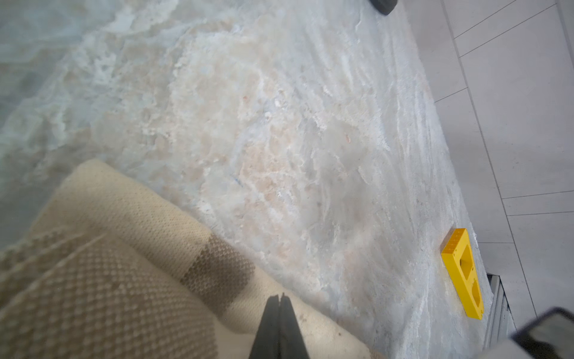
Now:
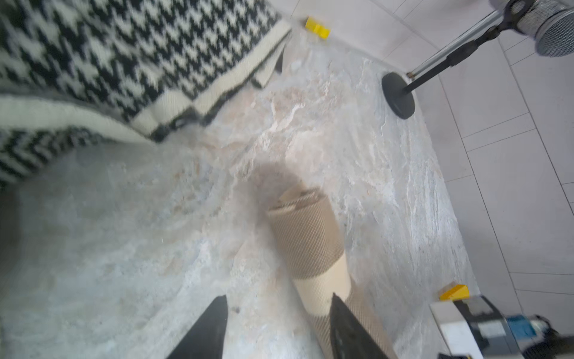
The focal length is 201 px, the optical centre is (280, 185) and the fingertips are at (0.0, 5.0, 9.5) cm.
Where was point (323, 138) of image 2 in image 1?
[258, 47]
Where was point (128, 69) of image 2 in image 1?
out of view
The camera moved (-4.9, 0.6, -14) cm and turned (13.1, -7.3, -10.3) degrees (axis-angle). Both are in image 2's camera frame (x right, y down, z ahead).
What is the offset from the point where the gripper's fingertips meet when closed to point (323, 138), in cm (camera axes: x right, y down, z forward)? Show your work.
In image 1: (258, 47)
Lens distortion: small
With the camera's turn undone = (258, 47) rotated by (-13.1, 7.3, 10.3) degrees = (303, 107)
Disparity in y = 107 - 138 = -31 px
Pixels from centre = 107 - 185 = -78 px
Depth = (focal length · move down - pixels from centre · move ahead) / disparity = (201 · 0.6 - (-78) · (-14)) / (-31) = (120.6 - 1092) / (-31) = -971.4 / (-31) = 31.3 cm
Right of the camera ≈ 6.6 cm
Down from the camera ≈ -7.0 cm
Offset = (right, down, depth) - fingertips = (6.6, -7.0, 31.3) - (0.0, 5.0, 9.5) = (6.6, -12.0, 21.8) cm
Is that point where the fingertips would close? no
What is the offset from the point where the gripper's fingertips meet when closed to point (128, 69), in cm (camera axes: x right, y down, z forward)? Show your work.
In image 1: out of view, so can't triangulate
Estimated depth ≈ 15.3 cm
Right of the camera ≈ -11.6 cm
Down from the camera ≈ -8.3 cm
Offset = (right, down, depth) - fingertips = (-11.6, -8.3, 15.3) - (0.0, 5.0, 9.5) = (-11.6, -13.3, 5.8) cm
Is that point where the fingertips would close? no
